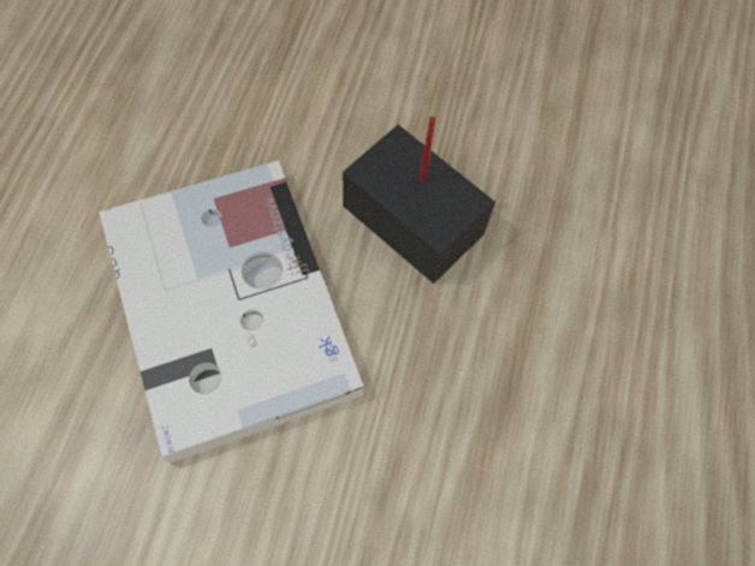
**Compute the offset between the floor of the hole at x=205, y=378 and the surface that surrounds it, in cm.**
1.4

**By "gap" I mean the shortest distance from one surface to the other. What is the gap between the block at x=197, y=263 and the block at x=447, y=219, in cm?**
3.5

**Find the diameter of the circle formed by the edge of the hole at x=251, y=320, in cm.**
1.5

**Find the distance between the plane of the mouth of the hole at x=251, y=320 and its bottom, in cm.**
0.9

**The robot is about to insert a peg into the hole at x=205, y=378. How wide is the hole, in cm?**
2.1

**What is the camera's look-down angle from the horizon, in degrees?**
65

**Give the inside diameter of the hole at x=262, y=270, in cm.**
2.8

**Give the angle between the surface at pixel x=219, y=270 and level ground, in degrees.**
0

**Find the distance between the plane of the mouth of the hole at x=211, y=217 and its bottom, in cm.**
0.9

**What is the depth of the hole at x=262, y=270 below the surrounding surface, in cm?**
1.8

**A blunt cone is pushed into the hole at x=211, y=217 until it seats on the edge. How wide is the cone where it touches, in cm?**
1.4

